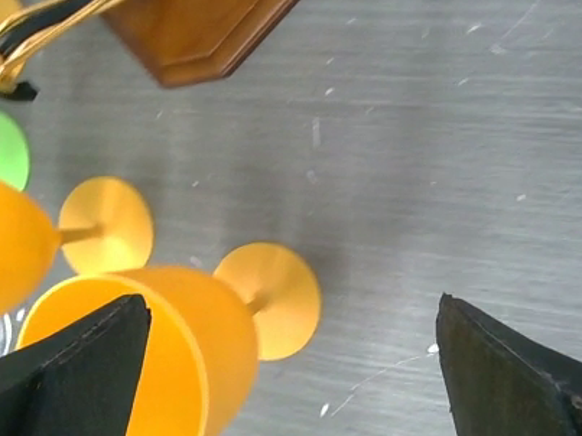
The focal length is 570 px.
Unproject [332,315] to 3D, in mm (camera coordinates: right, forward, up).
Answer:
(26, 345, -60)

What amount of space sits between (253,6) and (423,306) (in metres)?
0.20

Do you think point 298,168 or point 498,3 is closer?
point 498,3

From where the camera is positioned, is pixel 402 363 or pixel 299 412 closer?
pixel 402 363

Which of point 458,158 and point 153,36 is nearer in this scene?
point 458,158

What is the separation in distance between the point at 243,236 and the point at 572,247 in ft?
0.63

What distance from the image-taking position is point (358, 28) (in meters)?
0.33

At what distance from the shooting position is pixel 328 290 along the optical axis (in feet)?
1.13

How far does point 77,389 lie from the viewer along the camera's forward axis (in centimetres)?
10.4

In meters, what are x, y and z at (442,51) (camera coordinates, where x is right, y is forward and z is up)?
(0.084, 0.317, 0.093)

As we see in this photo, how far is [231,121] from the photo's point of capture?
35.8 cm

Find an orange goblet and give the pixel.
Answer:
(155,371)

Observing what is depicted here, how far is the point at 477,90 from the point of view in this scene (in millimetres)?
313

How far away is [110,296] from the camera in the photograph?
21.5 cm

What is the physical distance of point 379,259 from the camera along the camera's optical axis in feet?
1.10

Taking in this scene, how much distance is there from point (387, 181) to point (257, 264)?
9.6cm

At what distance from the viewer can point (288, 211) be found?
35.0 centimetres

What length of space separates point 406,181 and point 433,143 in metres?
0.03
